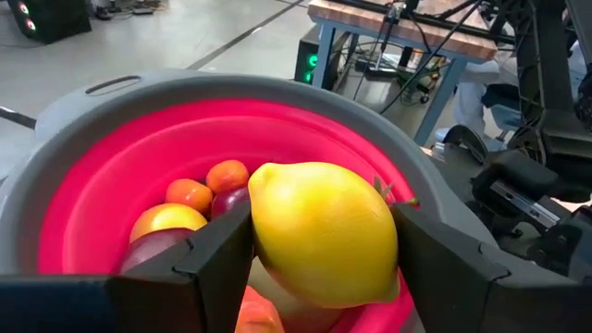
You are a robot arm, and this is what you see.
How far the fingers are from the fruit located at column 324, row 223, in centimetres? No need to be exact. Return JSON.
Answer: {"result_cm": 3}
